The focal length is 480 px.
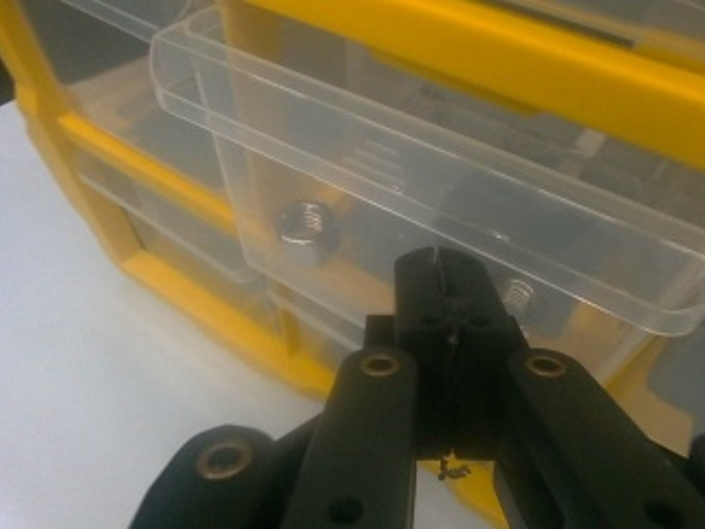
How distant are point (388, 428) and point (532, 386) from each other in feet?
0.074

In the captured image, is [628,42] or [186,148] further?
[186,148]

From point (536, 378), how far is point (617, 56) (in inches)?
2.08

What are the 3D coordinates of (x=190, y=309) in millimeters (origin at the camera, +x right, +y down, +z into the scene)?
(-89, 25, 273)

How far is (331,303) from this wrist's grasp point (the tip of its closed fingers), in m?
0.064

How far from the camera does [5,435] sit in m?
0.257

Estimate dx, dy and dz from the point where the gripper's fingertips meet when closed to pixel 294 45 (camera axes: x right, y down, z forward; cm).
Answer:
(-3.1, -6.0, 0.7)

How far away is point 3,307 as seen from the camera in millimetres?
305

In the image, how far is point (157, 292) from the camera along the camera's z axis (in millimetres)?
285

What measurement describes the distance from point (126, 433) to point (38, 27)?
0.190 metres

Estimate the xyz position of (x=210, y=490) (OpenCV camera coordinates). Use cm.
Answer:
(-1.6, 2.6, 5.6)

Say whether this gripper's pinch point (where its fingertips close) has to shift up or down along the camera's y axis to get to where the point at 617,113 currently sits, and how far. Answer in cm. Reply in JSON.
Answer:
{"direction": "up", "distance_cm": 3.1}

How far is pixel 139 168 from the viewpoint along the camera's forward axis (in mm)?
205

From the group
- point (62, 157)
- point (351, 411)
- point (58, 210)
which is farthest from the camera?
point (58, 210)

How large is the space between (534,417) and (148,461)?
23.6cm

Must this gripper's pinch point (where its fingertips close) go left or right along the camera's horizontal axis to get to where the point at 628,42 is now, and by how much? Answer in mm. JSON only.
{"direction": "right", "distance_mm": 28}

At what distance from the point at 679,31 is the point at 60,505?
0.293 metres

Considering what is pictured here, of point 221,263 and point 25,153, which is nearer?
point 221,263

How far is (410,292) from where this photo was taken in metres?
0.095

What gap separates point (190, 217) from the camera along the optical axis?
0.660 ft

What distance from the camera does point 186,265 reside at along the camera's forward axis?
269 millimetres

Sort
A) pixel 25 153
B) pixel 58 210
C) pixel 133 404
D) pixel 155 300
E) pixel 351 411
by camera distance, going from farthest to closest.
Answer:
pixel 25 153, pixel 58 210, pixel 155 300, pixel 133 404, pixel 351 411

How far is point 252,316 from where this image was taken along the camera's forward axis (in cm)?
26.1

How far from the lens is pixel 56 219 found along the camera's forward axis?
350 mm

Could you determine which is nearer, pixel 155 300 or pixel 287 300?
pixel 287 300

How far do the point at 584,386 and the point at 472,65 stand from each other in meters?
0.058

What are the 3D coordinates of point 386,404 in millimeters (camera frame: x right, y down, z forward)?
(5, 19, 66)
